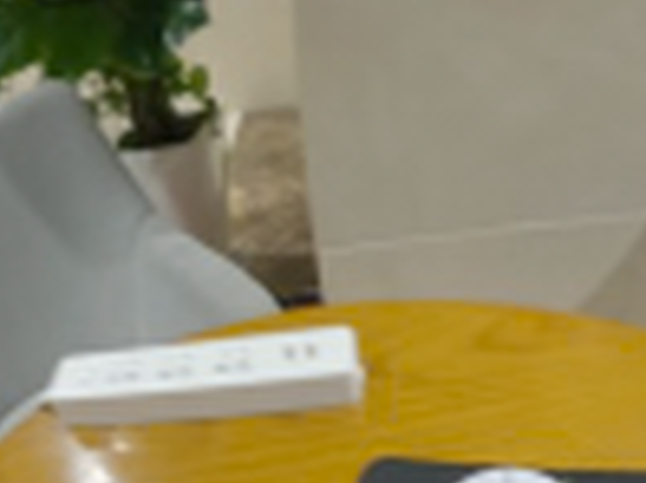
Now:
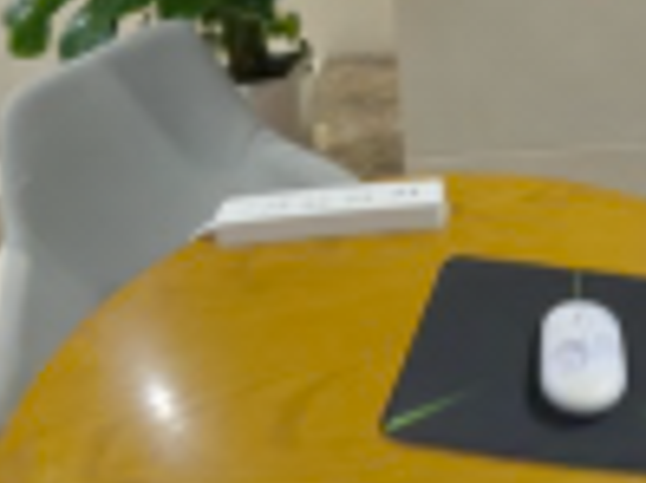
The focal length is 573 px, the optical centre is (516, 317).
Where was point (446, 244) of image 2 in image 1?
[368, 432]
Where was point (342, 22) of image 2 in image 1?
[259, 72]
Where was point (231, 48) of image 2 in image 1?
[133, 109]
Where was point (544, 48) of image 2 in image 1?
[483, 105]
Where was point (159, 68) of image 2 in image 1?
[36, 143]
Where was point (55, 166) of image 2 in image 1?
out of view
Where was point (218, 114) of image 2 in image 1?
[102, 198]
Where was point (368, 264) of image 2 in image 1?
[253, 471]
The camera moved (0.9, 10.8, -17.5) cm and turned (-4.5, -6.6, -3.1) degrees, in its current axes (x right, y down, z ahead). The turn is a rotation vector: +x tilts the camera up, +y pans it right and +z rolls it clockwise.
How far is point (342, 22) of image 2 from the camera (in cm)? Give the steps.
Same point in image 1: (259, 72)
Lens distortion: too large to triangulate
Depth ≈ 309.6 cm
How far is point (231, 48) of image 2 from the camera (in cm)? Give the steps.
Same point in image 1: (133, 109)
Lens distortion: too large to triangulate
Depth ≈ 147.5 cm
